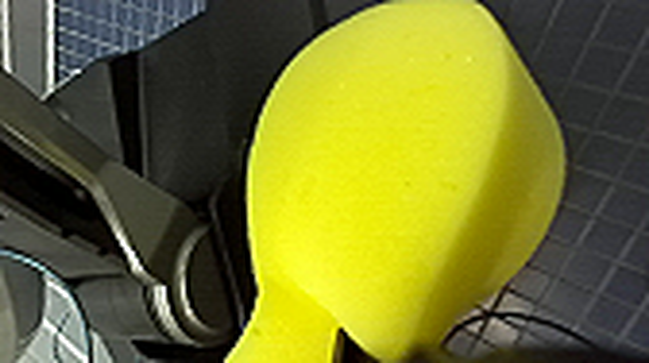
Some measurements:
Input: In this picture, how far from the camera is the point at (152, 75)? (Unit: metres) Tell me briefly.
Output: 0.485 m.
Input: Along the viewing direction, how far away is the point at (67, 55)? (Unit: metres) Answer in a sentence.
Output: I'd estimate 0.909 m.
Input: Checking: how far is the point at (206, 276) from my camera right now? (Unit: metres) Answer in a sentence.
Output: It's 0.318 m away.
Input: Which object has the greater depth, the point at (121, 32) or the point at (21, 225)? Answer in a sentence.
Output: The point at (121, 32), it's more distant.
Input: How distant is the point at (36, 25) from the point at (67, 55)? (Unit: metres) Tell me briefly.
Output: ~0.090 m
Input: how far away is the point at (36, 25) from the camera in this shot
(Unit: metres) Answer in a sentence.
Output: The point at (36, 25) sits about 0.862 m away.
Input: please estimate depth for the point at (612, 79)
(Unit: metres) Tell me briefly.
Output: Roughly 0.436 m.
